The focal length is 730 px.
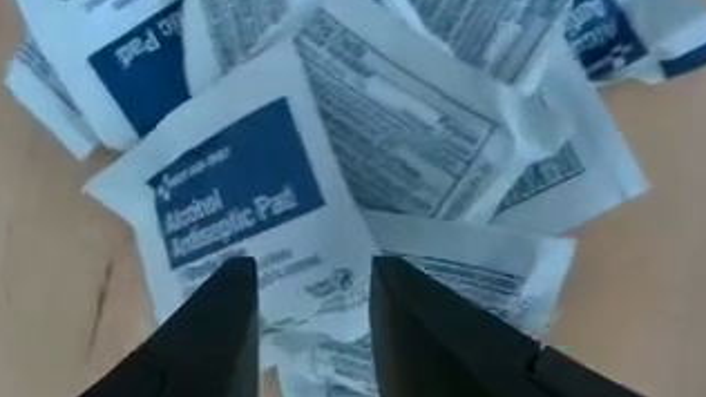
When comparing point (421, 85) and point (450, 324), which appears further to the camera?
point (421, 85)

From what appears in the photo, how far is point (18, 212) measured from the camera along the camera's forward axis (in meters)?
0.141

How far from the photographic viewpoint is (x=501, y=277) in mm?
117

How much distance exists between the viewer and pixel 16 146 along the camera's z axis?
0.461ft

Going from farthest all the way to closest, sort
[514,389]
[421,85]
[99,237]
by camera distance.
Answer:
[99,237] > [421,85] > [514,389]

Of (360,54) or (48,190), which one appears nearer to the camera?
(360,54)

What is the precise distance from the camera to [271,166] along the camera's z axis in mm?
119

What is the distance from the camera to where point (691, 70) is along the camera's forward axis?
129 millimetres

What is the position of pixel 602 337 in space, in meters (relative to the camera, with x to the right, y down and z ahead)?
(0.042, 0.024, 0.131)

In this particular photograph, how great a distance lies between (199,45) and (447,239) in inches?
2.09

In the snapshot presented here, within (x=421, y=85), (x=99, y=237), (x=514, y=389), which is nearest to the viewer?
(x=514, y=389)

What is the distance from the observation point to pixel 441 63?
11.1cm

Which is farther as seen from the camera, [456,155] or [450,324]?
[456,155]

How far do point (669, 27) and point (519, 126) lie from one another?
0.034m

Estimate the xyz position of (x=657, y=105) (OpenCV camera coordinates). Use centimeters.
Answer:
(5.1, -1.6, 13.0)

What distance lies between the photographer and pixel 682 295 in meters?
0.130

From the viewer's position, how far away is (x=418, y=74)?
112mm

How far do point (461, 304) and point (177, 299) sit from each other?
0.061m

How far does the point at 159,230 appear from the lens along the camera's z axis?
131 mm

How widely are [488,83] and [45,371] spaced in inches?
3.96

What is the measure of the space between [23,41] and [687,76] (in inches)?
4.60

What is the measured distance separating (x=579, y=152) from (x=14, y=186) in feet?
0.347

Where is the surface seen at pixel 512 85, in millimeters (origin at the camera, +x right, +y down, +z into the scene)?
(24, -17, 113)
